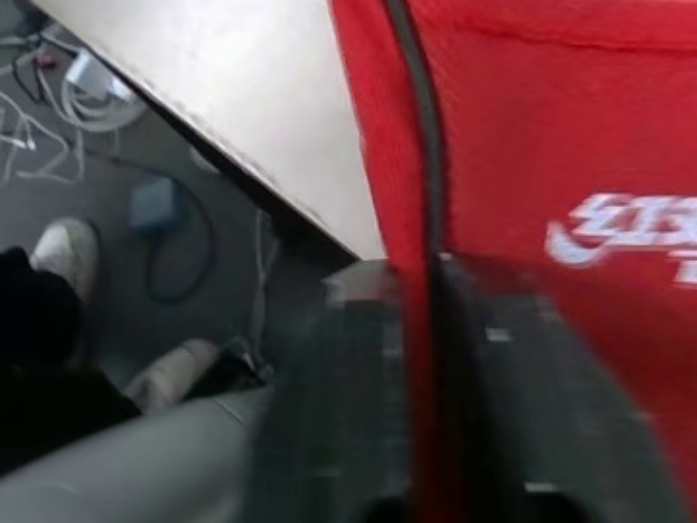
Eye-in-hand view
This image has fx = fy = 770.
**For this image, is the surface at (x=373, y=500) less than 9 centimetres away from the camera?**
yes

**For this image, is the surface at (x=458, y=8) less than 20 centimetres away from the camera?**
yes

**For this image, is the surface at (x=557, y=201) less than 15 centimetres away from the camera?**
yes

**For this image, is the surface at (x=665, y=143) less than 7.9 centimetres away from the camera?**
no

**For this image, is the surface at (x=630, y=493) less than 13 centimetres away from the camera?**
yes

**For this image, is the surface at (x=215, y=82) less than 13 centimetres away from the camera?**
no

